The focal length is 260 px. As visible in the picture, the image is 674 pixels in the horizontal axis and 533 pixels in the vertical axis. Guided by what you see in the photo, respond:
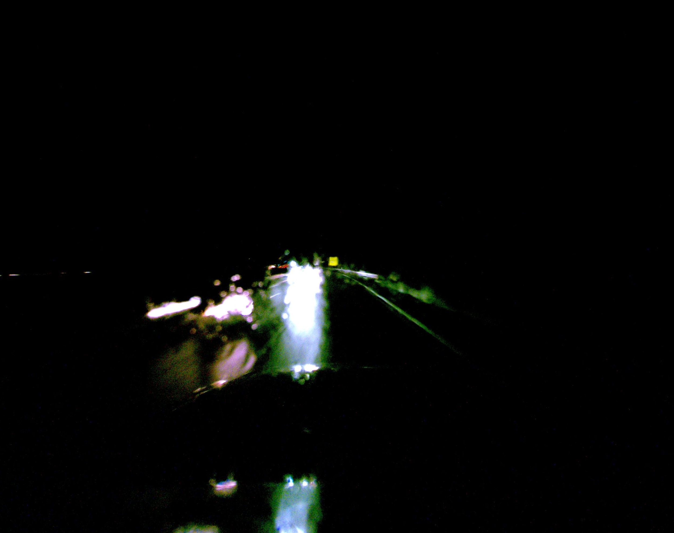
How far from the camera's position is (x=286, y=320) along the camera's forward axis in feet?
24.1

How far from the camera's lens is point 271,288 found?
30.6 ft

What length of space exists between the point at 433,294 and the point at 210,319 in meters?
6.57

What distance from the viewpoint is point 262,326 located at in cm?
715

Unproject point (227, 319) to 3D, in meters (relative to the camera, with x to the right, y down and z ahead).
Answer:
(-2.94, 1.40, 6.98)

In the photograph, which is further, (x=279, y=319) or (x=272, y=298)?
(x=272, y=298)

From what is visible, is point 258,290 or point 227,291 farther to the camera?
point 258,290

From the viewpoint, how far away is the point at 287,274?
7755cm

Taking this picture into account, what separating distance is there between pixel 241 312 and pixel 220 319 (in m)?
0.56

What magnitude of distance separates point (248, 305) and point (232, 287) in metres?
0.77

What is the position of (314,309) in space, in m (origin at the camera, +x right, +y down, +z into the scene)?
(-0.83, 1.55, 9.51)

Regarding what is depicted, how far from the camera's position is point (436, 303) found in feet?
26.2

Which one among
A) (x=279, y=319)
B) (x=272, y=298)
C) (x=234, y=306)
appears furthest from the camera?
(x=272, y=298)

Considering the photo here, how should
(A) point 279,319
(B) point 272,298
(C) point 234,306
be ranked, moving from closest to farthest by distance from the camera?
1. (C) point 234,306
2. (A) point 279,319
3. (B) point 272,298

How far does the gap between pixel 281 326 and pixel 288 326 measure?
36cm

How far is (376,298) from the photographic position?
12.3 m

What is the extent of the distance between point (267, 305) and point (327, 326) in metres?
3.03

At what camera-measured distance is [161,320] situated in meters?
8.47

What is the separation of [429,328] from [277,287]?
20.2 feet

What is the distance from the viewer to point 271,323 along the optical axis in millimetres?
7115

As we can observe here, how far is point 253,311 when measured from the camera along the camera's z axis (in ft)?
24.2

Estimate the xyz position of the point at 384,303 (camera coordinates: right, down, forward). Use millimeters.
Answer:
(1920, 1486, 10548)
